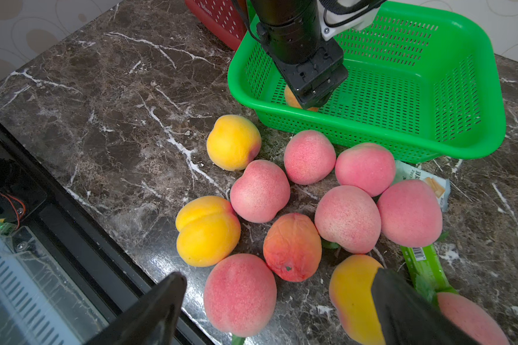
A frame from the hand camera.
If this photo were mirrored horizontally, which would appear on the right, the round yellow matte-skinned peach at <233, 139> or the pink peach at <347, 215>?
the round yellow matte-skinned peach

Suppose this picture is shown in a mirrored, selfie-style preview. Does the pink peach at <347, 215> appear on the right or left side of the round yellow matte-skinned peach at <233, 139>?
left

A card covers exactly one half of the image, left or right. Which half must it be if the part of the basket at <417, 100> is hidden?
right

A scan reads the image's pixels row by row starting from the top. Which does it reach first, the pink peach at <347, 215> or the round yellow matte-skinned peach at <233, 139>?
the round yellow matte-skinned peach

